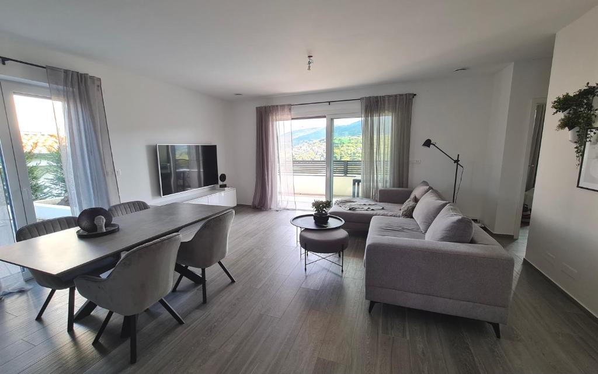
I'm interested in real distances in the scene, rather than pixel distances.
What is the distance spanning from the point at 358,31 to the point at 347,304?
2.74 m

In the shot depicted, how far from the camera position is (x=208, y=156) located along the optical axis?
507 centimetres

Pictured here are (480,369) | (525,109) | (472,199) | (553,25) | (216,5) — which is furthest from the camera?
(472,199)

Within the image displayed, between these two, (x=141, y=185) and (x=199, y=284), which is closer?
(x=199, y=284)

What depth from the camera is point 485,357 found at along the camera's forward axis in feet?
5.15

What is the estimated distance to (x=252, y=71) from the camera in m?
3.58

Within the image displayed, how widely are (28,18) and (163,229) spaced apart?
2242 millimetres

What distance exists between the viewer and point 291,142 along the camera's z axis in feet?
17.5

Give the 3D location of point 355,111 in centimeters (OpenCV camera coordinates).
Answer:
(117, -157, 479)

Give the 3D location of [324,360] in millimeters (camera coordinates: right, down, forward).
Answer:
(177, 1187, 1570)

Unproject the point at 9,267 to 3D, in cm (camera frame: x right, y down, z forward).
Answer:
(-313, 87, 249)

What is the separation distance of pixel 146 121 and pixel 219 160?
189 centimetres

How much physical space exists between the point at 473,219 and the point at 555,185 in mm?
2016

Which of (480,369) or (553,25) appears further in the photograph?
(553,25)

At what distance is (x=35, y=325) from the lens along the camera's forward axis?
75.8 inches

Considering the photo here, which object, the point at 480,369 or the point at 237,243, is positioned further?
the point at 237,243

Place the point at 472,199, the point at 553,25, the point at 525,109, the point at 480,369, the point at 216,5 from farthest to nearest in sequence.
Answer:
the point at 472,199 → the point at 525,109 → the point at 553,25 → the point at 216,5 → the point at 480,369

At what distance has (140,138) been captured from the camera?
12.1ft

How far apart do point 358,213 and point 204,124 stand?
12.4ft

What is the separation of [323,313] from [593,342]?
1.97 metres

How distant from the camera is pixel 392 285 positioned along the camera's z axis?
1898 mm

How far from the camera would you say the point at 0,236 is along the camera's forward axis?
2.43 m

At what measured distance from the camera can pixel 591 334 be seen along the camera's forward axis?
1.77 meters
